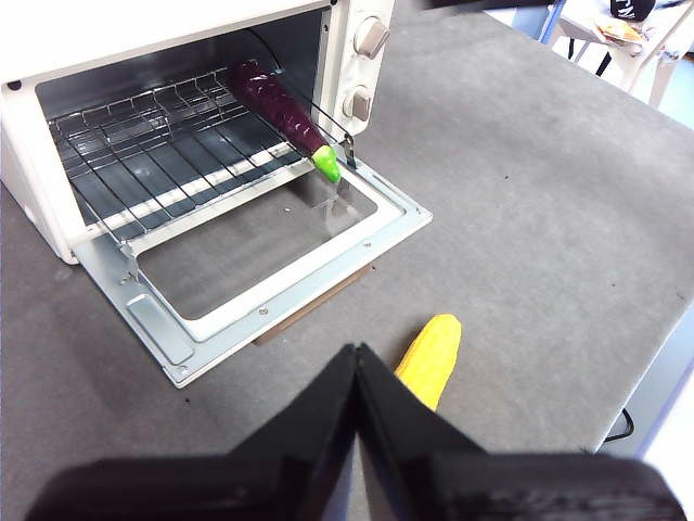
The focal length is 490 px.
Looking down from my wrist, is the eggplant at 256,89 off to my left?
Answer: yes
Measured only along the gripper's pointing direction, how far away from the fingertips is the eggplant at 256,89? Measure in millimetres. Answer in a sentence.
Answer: Looking down the gripper's axis, the fingertips are behind the eggplant at 256,89 by 412 millimetres.
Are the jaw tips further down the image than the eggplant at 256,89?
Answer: Yes.
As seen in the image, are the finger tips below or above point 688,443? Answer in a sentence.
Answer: The finger tips appear above point 688,443 in the image.
